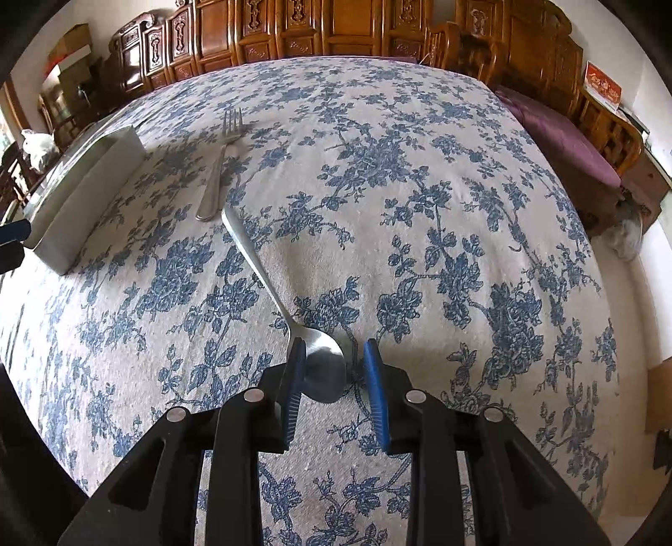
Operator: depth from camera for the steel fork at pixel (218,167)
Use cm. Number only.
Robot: 21.3
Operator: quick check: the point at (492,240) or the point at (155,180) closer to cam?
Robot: point at (492,240)
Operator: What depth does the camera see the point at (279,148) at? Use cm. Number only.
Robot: 22.1
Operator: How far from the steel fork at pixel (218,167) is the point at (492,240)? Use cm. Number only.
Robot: 24.6
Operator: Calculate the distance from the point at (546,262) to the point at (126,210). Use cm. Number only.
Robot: 39.2
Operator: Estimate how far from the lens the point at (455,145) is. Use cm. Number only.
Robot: 22.0
